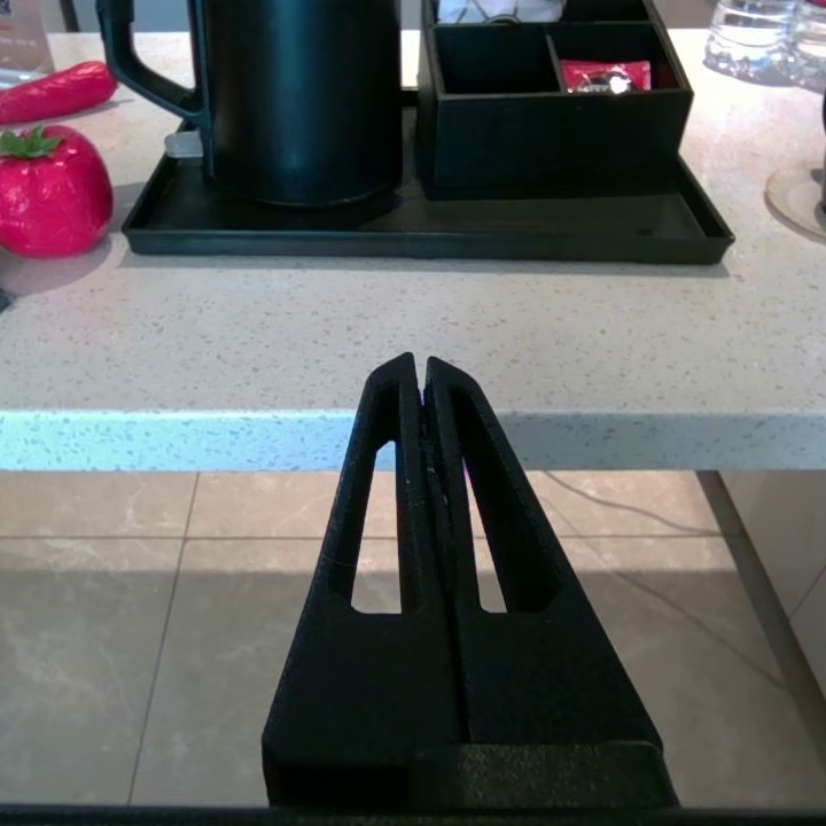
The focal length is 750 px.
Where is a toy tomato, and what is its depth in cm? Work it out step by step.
Position in the image: (37, 179)
Edge pixels: (32, 130), (52, 257)
Span in pixels = √((52 − 32)² + (257 − 130)²) = 129 px
Physical span ≈ 7.1 cm
Distance = focal length × physical span ÷ span in pixels = 750 × 7.1 ÷ 129 = 41.3 cm
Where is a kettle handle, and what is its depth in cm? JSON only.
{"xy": [179, 99], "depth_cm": 47.9}
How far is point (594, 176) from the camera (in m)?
0.498
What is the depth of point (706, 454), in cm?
36.2
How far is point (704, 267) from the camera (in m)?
0.424
